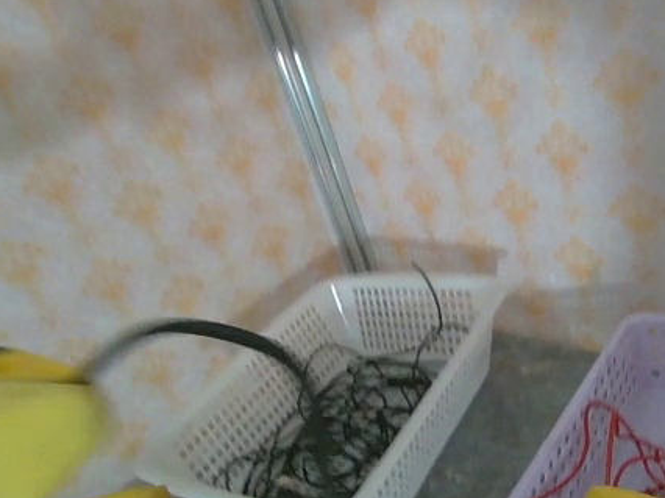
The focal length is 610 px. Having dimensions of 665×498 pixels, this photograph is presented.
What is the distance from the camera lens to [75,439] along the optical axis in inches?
5.41

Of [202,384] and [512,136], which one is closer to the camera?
[512,136]

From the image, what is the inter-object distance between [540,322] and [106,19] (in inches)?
23.46

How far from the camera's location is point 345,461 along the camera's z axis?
606mm

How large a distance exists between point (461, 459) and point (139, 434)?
406 millimetres

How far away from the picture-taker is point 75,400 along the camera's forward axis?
0.455 feet

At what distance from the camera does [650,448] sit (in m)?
0.49

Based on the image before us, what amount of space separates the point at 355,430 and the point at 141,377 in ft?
0.92

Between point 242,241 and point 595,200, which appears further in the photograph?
point 242,241

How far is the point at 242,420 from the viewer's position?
65.4 cm

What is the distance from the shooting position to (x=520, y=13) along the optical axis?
560mm

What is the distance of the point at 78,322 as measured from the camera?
69.8 cm

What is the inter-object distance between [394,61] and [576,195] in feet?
0.85

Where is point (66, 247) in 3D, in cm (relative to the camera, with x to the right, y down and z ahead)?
(-28.8, -0.1, 68.4)

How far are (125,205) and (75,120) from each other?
10.3cm

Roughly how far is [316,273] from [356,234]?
8.2cm

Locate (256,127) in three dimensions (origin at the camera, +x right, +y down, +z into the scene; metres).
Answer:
(-0.097, -0.157, 0.812)

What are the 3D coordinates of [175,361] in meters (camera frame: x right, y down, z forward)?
(-0.196, 0.142, 0.773)

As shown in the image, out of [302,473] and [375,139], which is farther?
[375,139]

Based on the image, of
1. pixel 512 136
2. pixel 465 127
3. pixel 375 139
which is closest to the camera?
pixel 512 136

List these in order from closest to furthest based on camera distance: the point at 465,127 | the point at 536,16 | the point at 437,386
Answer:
the point at 437,386 < the point at 536,16 < the point at 465,127

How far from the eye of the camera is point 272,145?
0.83 metres

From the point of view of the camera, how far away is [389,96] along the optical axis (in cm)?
73.8
